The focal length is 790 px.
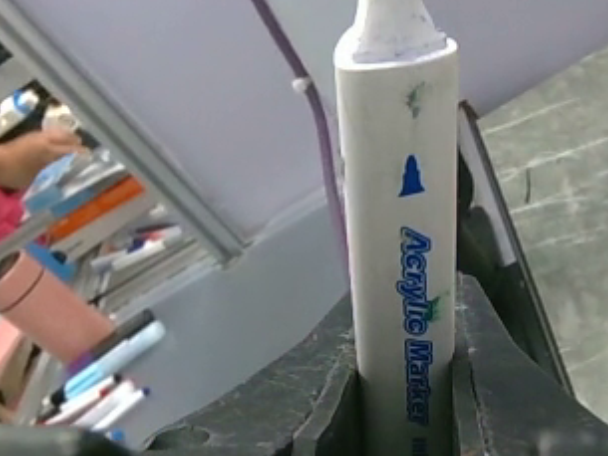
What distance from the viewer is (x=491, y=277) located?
56.3 centimetres

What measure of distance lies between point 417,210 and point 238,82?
724mm

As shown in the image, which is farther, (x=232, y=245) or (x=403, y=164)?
(x=232, y=245)

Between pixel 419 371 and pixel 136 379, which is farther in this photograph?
pixel 136 379

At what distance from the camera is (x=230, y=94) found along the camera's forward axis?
802 mm

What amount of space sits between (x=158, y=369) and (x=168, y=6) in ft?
1.141

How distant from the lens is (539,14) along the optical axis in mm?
748

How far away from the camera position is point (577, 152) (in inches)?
25.02

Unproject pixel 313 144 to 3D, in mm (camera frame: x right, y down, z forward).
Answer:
(12, -88, 833)

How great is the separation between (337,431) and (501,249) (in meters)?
0.535

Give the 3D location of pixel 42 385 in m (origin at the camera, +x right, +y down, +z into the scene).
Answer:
(-0.278, 0.170, 0.917)

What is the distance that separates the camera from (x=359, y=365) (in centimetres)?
10.5

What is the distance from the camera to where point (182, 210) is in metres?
0.853

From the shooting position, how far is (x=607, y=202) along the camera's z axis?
567 mm

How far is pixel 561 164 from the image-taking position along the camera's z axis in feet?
2.094

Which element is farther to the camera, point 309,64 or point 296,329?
point 296,329

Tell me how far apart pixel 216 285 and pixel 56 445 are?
2.713 feet

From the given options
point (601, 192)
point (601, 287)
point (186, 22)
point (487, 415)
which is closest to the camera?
point (487, 415)

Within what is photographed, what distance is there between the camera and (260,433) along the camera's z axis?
0.078 m

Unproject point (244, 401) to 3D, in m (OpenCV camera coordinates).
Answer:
(-0.006, 0.019, 0.090)

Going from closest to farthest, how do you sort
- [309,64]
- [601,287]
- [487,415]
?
[487,415] < [309,64] < [601,287]

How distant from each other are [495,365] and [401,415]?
1.5 cm

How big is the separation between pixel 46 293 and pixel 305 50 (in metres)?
0.523
